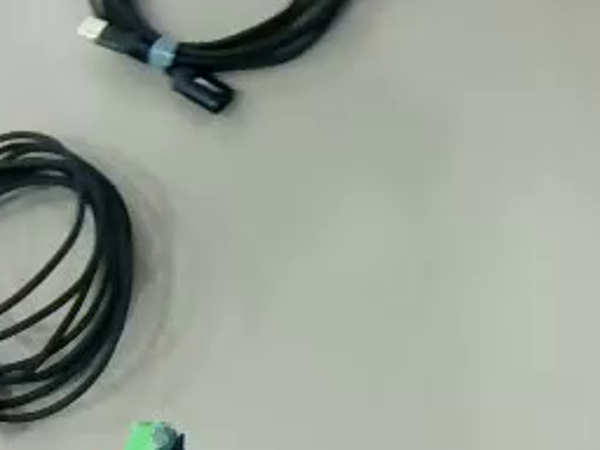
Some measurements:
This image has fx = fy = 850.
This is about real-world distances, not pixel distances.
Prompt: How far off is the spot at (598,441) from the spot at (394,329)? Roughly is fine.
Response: Around 11 centimetres.

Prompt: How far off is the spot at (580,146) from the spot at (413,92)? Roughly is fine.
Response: Around 9 centimetres.

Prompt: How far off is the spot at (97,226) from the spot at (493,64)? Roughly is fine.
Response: Around 22 centimetres.

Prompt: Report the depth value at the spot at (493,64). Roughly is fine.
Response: Around 42 centimetres.

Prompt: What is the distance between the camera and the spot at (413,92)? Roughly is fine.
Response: Around 43 centimetres.

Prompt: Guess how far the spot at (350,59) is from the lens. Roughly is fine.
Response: Around 44 centimetres.

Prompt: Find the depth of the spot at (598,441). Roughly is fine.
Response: Around 36 centimetres.

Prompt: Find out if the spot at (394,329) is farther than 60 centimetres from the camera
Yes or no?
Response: No.

